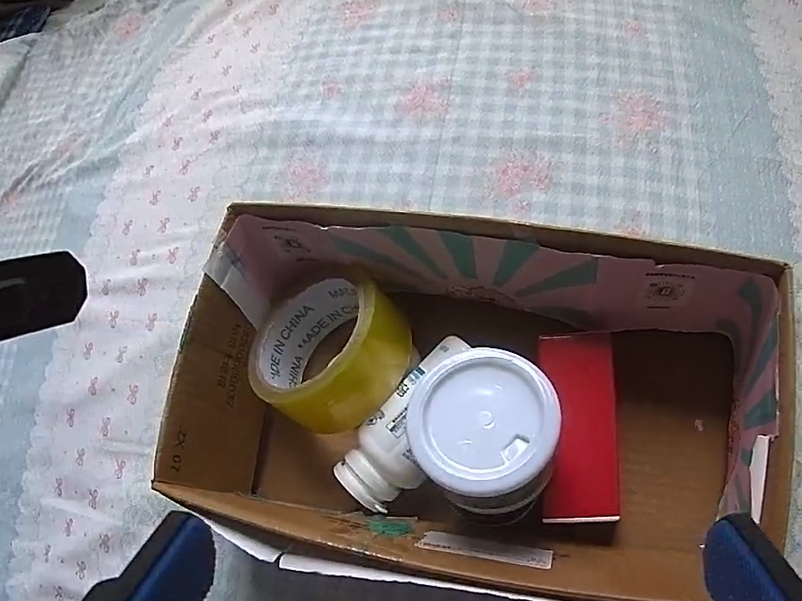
Q: If a short strip of tape had to go all the way around its width, which is it less likely to reach around, the white lid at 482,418 or the box at 703,397?
A: The box.
Q: Does the part of the box at 703,397 fall inside the right half of the frame?
A: Yes.
Q: If a camera's view just spans the white lid, would the box at 703,397 at that same distance fit inside it too?
A: No.
